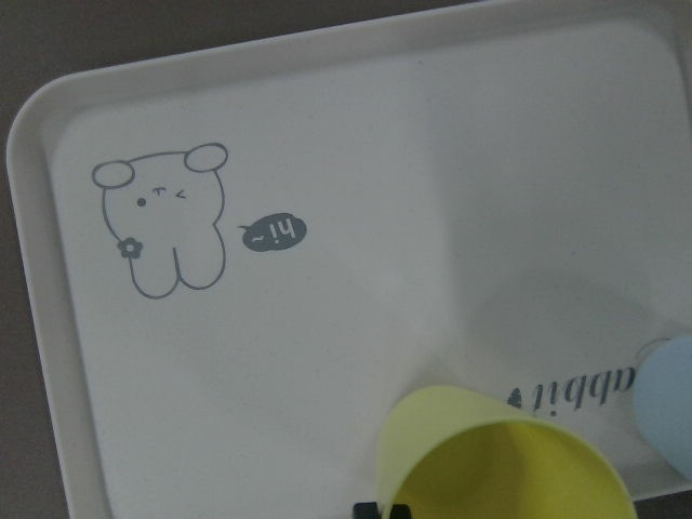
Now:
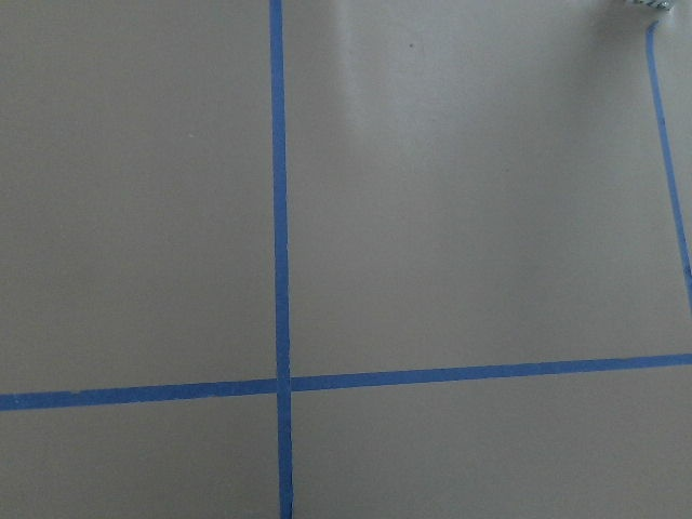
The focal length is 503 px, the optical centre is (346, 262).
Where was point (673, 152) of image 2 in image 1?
out of view
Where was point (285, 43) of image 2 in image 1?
out of view
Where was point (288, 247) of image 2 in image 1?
out of view
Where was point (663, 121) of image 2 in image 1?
out of view
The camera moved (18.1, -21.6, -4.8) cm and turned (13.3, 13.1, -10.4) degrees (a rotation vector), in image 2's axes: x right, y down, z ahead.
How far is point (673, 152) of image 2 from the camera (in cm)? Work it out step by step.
In image 1: out of view, so can't triangulate
Depth by eye ≈ 51.3 cm
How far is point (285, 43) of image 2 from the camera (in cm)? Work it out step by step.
In image 1: out of view, so can't triangulate
Depth by eye ≈ 40.8 cm
